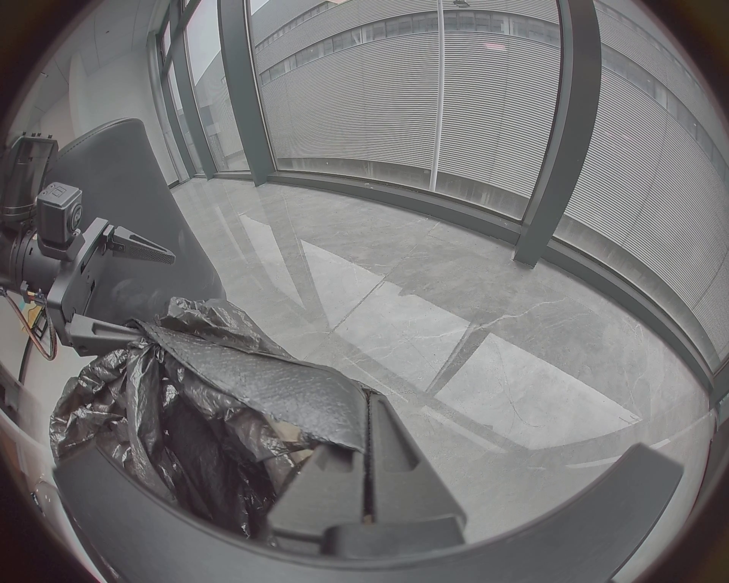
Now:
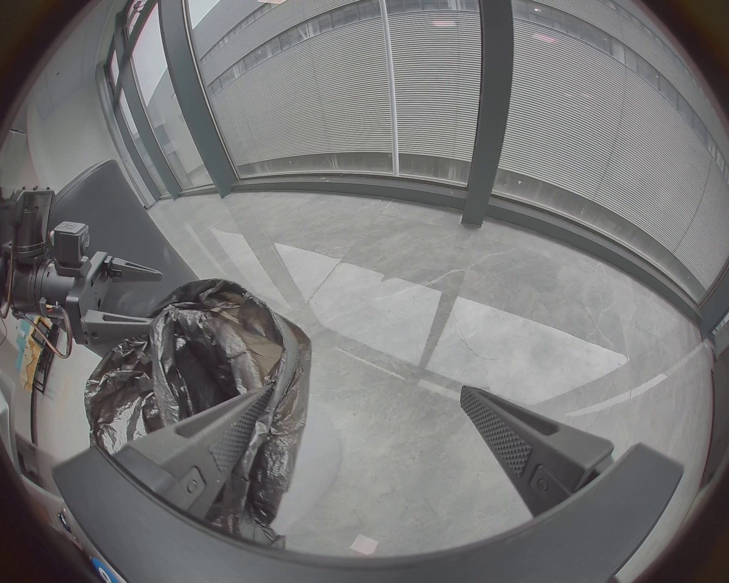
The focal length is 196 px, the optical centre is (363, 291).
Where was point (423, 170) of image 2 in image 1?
[477, 195]
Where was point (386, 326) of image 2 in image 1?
[429, 374]
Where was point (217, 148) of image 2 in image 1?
[259, 135]
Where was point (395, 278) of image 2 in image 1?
[443, 315]
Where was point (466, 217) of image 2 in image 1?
[520, 255]
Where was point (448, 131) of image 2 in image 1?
[512, 158]
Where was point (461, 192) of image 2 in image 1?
[515, 226]
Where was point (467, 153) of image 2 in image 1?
[529, 185]
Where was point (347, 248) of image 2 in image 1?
[389, 268]
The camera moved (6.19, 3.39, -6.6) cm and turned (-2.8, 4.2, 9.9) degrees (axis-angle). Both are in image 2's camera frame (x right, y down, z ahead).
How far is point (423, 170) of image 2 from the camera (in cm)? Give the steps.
Same point in image 1: (477, 195)
Lens distortion: too large to triangulate
Depth by eye: about 64.6 cm
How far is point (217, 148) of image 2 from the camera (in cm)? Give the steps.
Same point in image 1: (259, 135)
Lens distortion: too large to triangulate
Depth by eye: about 90.5 cm
